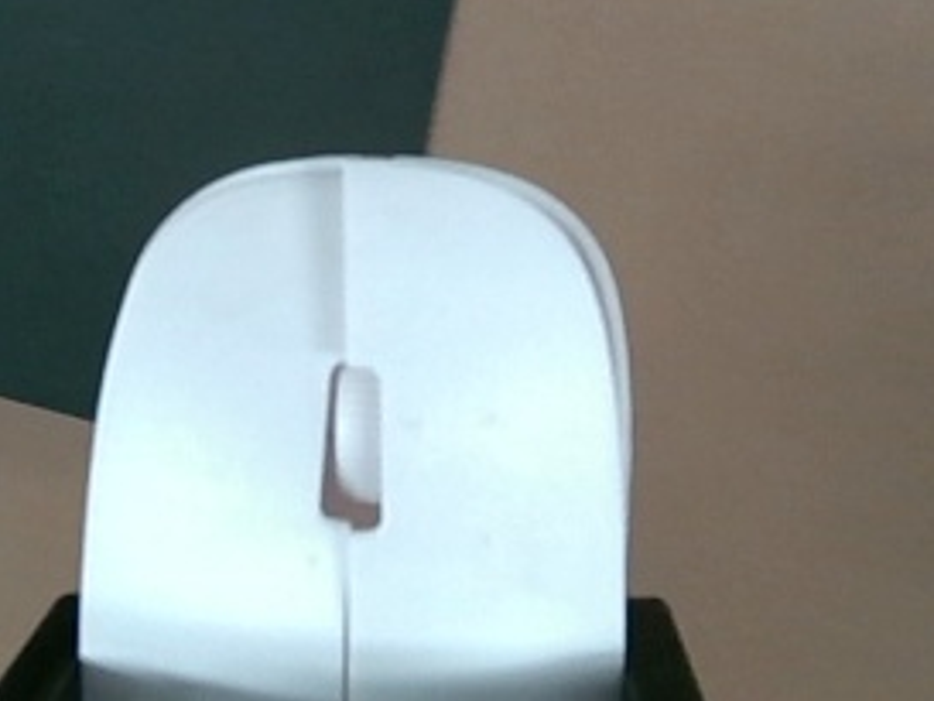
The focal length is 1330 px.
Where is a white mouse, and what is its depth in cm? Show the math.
Location: (357, 538)
Edges: (83, 583), (624, 583)
Size in pixels = 624 - 83 = 541 px
Real size ~ 5.7 cm
Depth = focal length * real size / size in pixels = 1330 * 5.7 / 541 = 14.0 cm
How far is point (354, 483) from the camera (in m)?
0.136
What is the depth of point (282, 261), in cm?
13.9
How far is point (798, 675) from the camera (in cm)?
39.4
